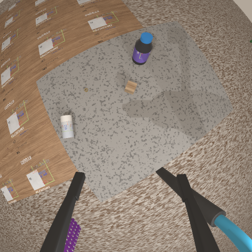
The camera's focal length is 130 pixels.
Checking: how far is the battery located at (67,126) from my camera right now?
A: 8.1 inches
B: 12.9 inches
B
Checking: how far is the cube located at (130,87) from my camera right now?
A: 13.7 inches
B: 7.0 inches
A
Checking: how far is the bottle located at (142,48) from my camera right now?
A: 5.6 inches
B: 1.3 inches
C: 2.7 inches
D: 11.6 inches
D
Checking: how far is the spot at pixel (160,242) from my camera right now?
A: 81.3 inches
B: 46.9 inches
B
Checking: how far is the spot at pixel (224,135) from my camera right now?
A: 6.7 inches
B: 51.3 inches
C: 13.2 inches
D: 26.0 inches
B
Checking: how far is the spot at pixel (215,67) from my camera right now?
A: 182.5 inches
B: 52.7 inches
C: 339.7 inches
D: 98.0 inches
B
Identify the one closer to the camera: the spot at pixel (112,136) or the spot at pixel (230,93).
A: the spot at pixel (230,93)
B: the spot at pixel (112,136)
B
